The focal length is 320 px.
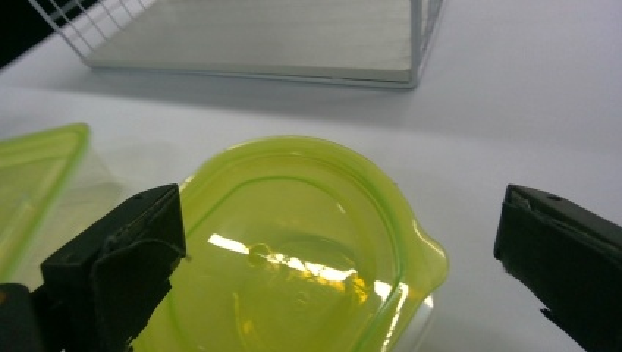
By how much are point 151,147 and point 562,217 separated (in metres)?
0.272

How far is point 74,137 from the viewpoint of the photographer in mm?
209

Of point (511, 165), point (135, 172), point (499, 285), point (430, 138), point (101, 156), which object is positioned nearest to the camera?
point (499, 285)

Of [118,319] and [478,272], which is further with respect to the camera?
[478,272]

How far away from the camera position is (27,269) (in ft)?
0.712

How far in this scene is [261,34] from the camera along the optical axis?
30.4 centimetres

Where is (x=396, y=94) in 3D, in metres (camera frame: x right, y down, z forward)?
(0.062, -0.058, 0.228)

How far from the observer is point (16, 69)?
45.7cm

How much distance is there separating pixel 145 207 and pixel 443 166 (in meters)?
0.159

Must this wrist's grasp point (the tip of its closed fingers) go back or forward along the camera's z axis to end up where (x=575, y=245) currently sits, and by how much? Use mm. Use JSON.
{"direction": "back", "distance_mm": 49}

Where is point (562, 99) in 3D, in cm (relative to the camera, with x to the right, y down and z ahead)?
(15.2, -4.6, 19.0)

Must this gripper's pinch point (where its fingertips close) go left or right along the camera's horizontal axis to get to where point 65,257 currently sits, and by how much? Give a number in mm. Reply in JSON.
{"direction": "left", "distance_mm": 51}

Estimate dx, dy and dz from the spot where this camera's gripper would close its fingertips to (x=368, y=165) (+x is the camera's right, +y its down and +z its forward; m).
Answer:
(0.026, -0.013, 0.075)

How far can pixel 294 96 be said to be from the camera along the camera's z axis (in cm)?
25.7

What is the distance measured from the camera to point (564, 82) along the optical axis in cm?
19.7

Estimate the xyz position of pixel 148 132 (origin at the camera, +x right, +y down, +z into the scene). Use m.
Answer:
(-0.141, -0.038, 0.278)

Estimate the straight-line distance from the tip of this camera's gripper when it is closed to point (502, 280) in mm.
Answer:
90

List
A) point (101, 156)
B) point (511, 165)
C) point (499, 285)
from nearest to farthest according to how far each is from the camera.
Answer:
1. point (499, 285)
2. point (511, 165)
3. point (101, 156)

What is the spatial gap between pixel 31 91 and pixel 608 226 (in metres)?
0.540

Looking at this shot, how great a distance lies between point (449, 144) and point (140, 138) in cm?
24.7

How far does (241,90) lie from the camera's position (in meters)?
0.281

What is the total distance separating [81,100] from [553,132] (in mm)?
429

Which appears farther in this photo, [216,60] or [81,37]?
[81,37]

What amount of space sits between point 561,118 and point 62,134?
1.031 ft

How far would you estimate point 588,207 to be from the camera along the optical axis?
14.9cm

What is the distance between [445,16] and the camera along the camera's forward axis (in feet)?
0.889

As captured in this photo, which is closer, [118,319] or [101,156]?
[118,319]
